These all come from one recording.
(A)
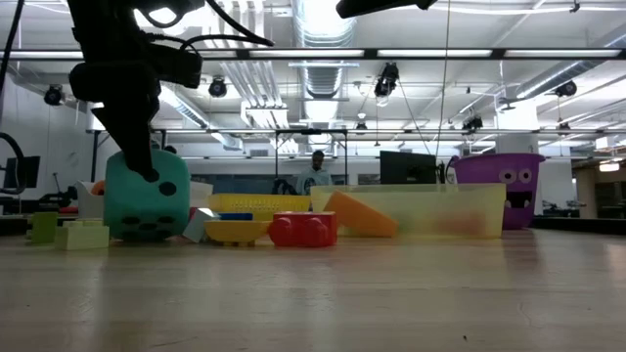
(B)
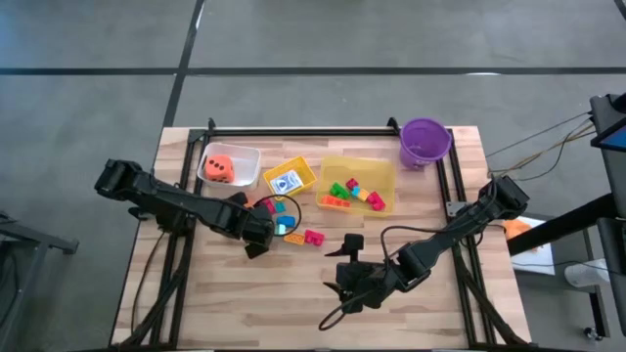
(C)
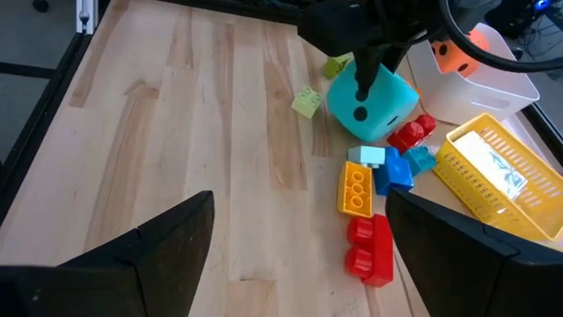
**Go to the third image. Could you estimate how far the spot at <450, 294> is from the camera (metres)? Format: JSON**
{"answer_m": 0.079}

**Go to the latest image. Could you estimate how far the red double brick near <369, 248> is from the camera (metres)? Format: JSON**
{"answer_m": 0.281}

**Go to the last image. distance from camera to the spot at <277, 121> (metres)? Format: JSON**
{"answer_m": 0.371}

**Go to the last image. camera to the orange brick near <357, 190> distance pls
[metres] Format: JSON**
{"answer_m": 0.320}

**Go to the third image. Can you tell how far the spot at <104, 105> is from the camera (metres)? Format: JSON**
{"answer_m": 0.323}

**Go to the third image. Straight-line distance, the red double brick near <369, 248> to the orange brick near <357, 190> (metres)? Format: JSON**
{"answer_m": 0.066}

